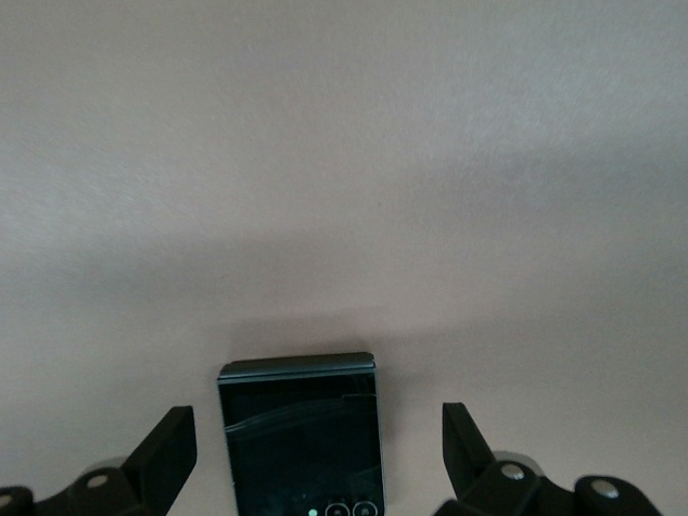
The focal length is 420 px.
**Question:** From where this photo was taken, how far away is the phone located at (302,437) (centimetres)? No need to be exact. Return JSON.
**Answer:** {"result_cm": 18}

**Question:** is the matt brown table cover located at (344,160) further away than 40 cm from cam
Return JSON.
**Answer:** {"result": false}

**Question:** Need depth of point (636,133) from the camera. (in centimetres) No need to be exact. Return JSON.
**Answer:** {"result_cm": 18}

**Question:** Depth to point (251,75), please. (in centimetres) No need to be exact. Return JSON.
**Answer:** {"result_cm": 18}

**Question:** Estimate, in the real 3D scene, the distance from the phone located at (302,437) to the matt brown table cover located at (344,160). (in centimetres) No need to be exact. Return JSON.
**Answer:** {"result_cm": 12}

